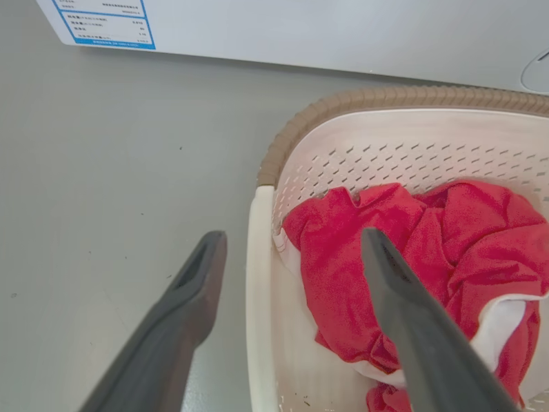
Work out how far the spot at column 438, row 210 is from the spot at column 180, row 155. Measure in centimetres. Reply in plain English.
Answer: The estimated distance from the spot at column 180, row 155 to the spot at column 438, row 210 is 22.7 centimetres.
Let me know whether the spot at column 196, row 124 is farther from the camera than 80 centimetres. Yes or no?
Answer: no
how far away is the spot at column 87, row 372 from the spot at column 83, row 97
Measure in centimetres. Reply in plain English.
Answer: The Euclidean distance from the spot at column 83, row 97 to the spot at column 87, row 372 measures 23.1 centimetres.
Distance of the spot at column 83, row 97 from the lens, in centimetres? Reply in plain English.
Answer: Measured from the camera, the spot at column 83, row 97 is 31.4 centimetres away.
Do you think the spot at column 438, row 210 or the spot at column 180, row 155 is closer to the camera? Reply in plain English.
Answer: Comparing the spot at column 438, row 210 and the spot at column 180, row 155, the smaller distance from the camera belongs to the spot at column 438, row 210.
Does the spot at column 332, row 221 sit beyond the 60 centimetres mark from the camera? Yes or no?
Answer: no
